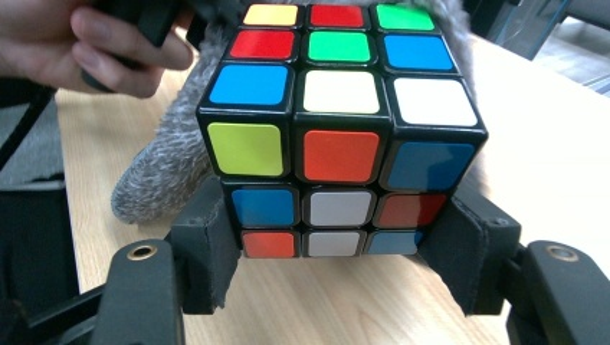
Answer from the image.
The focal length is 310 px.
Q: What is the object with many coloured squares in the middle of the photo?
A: A scrambled puzzle cube
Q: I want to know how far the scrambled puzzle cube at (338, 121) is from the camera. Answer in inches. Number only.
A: 2.5
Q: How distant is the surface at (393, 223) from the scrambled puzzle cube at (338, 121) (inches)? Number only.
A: 1.5
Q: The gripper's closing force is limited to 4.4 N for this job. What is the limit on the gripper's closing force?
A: The closing force is limited to 4.4 N.
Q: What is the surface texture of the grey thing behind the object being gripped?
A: It looks soft and furry.
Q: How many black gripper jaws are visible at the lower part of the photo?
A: There are two black gripper jaws.
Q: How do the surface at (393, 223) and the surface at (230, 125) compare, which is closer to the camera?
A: surface at (230, 125)
